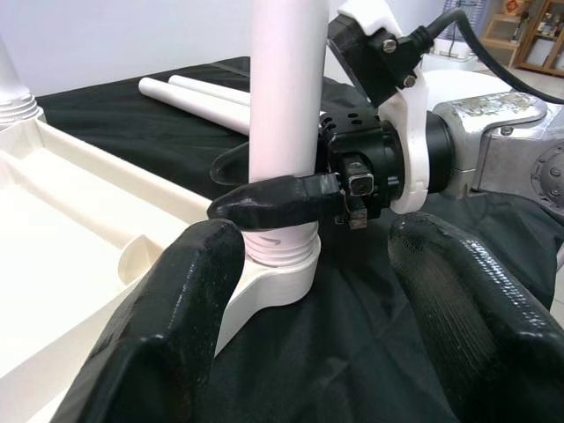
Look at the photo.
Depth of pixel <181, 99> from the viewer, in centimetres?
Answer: 48
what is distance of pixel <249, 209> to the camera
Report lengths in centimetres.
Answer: 17
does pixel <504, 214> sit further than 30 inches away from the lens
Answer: No.
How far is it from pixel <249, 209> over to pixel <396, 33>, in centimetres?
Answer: 10
